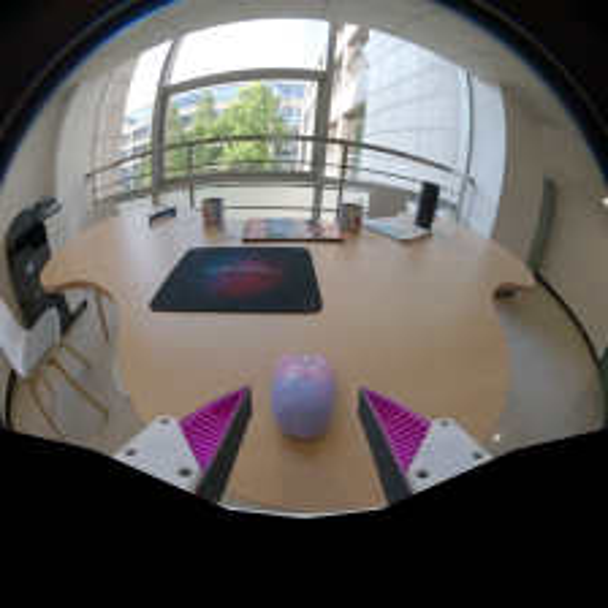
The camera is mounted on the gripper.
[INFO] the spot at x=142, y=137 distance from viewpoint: 1389 millimeters
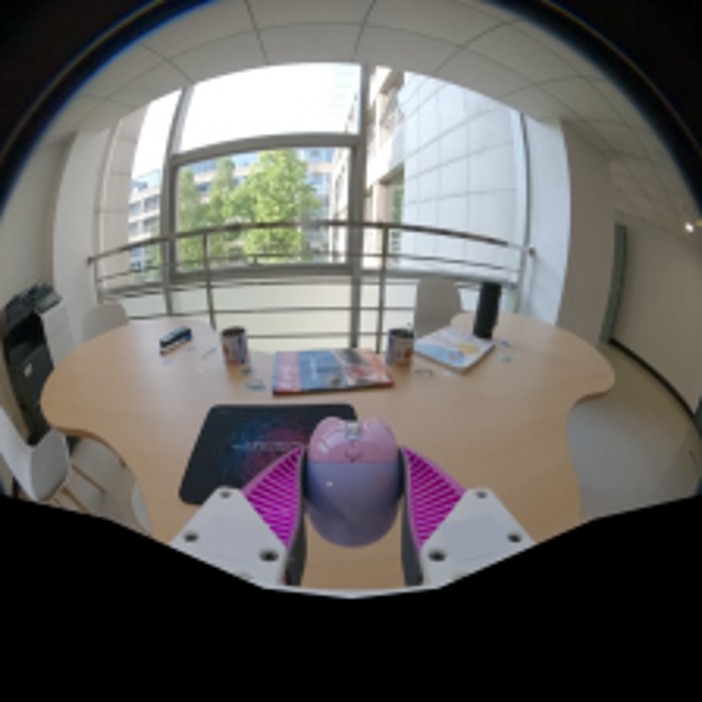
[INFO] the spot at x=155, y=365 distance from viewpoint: 658 millimeters
